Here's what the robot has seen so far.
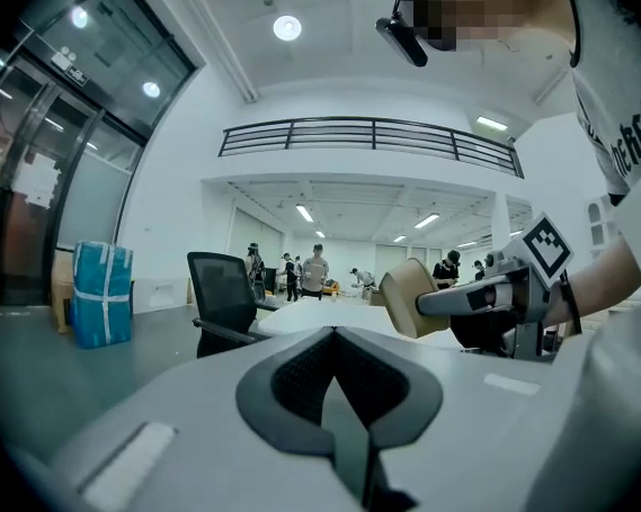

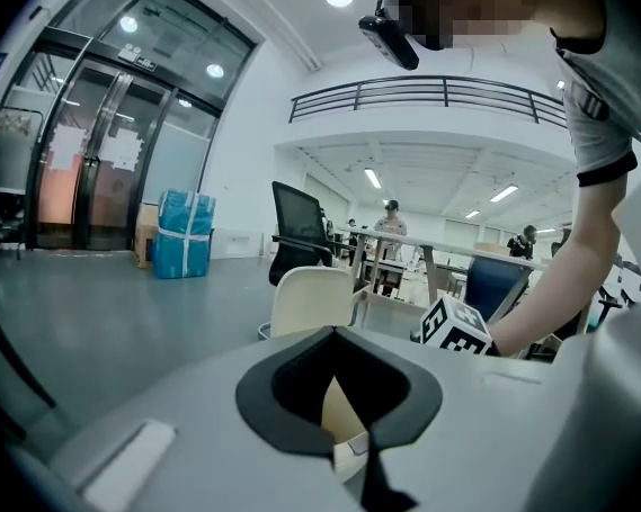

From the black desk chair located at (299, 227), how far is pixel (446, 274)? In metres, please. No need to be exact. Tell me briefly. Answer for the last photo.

roughly 4.0 metres

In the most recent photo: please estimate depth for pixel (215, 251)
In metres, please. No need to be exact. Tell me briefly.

Roughly 2.5 metres from the viewpoint.

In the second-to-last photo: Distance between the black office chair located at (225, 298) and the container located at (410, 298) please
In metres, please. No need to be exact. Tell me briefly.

Around 1.0 metres.

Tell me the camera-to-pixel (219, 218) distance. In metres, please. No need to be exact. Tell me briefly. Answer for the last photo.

Depth: 2.5 metres.

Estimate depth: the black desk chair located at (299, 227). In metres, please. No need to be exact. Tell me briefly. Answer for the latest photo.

1.0 metres, roughly.

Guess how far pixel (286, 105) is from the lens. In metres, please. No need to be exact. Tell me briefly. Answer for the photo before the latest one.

Its depth is about 2.8 metres.

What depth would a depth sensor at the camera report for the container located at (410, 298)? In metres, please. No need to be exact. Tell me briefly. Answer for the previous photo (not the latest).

0.2 metres from the camera.

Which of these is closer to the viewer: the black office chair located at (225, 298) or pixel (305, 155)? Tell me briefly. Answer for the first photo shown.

The black office chair located at (225, 298) sits closer.

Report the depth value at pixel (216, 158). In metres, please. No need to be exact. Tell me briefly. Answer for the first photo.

It's about 2.6 metres away.

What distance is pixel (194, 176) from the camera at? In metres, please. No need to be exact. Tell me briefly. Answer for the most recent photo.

Roughly 2.2 metres from the viewpoint.

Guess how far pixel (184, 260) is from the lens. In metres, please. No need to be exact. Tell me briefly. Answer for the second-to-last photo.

Looks like 2.5 metres.

